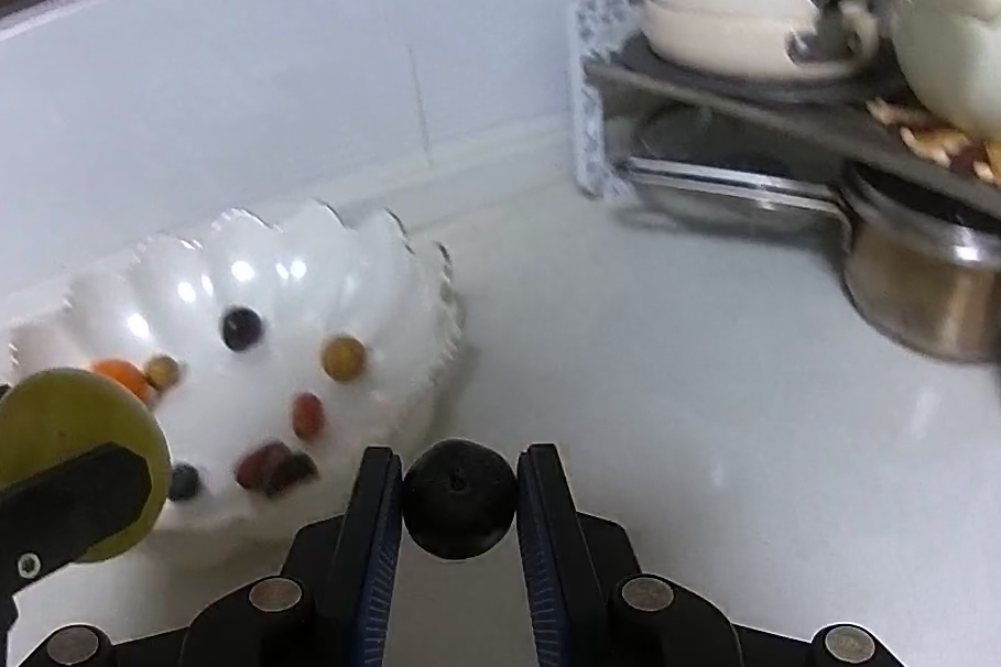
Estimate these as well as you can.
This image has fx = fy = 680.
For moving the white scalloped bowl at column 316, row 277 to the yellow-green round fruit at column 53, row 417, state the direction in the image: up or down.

down

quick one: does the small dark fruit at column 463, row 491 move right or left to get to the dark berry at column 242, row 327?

left

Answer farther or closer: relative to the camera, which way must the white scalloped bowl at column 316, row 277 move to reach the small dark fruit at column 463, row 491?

closer

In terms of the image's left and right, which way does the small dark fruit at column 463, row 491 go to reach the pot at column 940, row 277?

right

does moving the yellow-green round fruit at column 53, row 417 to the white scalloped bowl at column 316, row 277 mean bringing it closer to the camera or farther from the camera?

farther

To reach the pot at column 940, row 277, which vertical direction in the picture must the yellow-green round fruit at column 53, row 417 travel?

up

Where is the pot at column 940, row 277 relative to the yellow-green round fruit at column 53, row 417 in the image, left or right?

right

